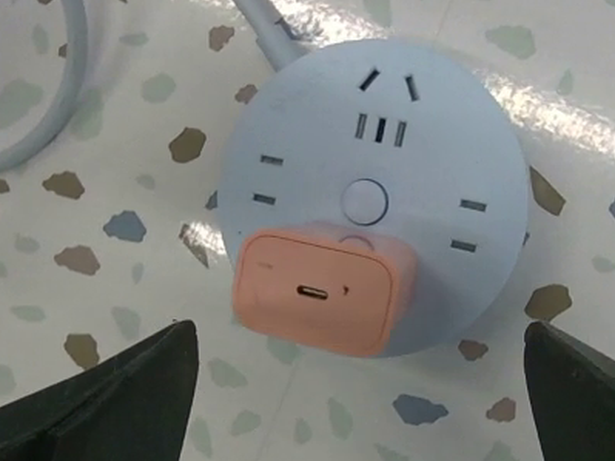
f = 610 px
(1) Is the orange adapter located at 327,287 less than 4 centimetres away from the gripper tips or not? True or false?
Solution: True
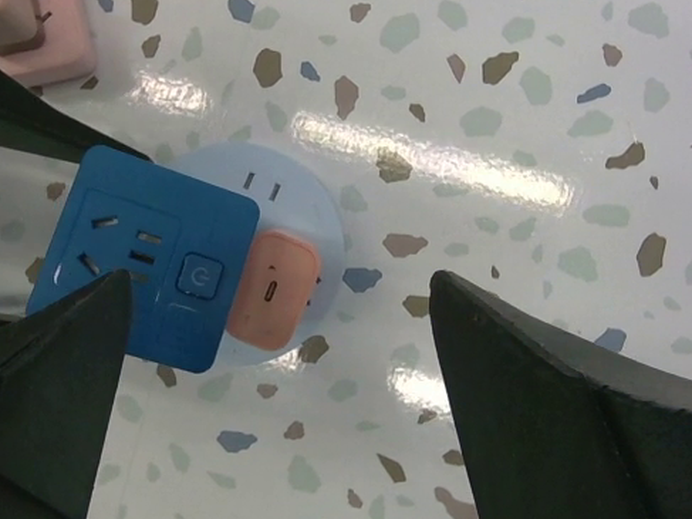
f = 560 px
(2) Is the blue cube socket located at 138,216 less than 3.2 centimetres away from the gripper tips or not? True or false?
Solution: False
